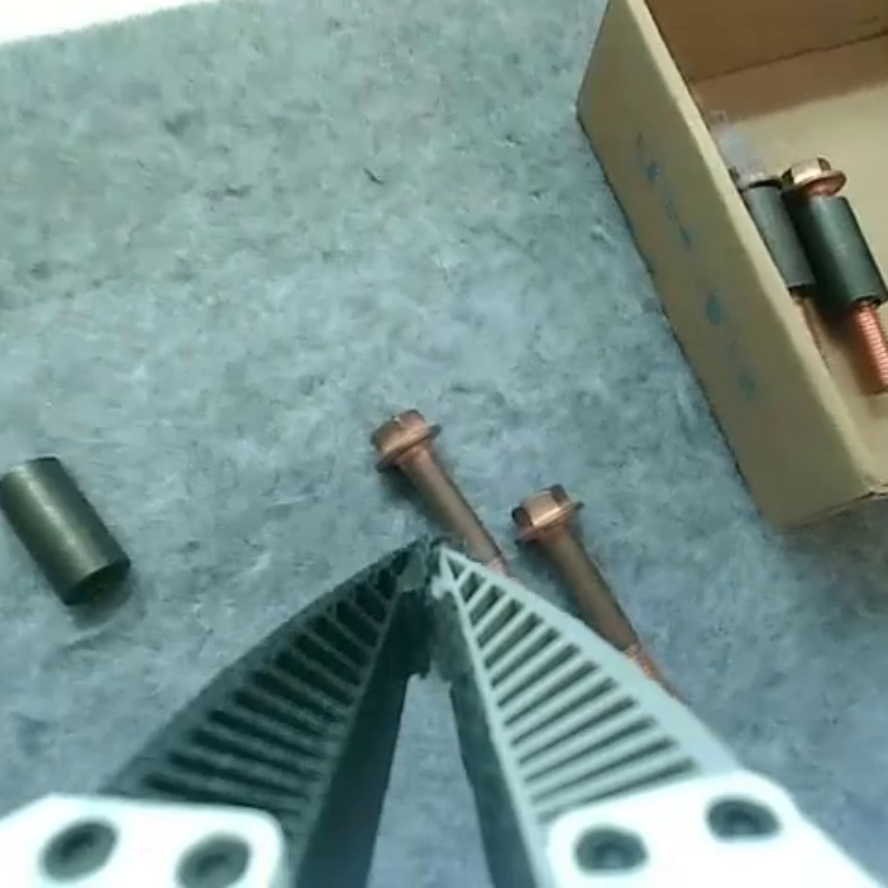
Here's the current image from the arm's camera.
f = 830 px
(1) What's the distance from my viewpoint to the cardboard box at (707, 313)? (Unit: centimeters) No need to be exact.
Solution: The cardboard box at (707, 313) sits about 23 centimeters away.
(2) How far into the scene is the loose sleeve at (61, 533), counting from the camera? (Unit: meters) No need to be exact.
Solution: The loose sleeve at (61, 533) sits about 0.20 meters away.
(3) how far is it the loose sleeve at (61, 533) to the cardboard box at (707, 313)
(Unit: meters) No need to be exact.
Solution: My estimate is 0.18 meters.
